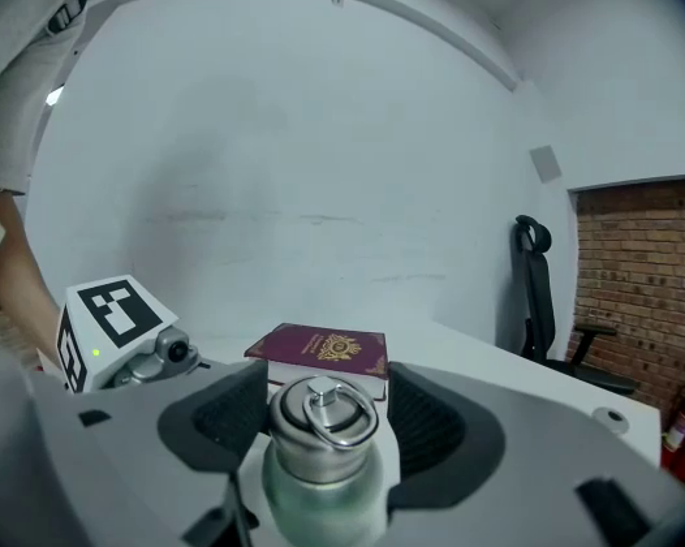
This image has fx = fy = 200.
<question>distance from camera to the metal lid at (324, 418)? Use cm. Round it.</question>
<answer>8</answer>
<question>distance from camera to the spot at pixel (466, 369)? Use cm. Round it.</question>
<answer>33</answer>
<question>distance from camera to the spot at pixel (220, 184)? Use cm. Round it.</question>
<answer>39</answer>
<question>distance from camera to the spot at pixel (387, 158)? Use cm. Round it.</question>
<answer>52</answer>
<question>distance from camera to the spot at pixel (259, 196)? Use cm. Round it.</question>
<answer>42</answer>
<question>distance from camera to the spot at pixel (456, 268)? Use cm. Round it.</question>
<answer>64</answer>
